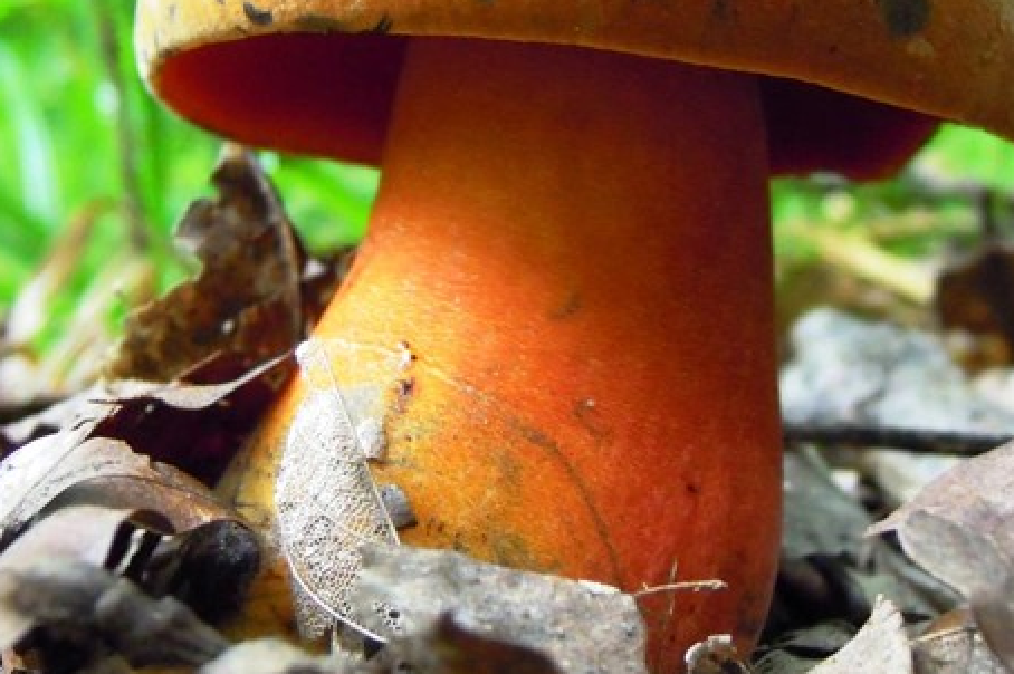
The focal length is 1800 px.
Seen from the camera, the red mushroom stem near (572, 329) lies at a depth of 0.194 m.
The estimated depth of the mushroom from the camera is 0.198 m.
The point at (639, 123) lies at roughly 0.199 m from the camera.
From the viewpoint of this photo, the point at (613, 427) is 0.190 m away.
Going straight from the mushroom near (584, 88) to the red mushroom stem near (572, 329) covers 0.027 m.
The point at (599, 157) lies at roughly 0.198 m from the camera.
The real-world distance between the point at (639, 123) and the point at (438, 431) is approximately 0.041 m.
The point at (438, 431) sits 0.187 m from the camera.
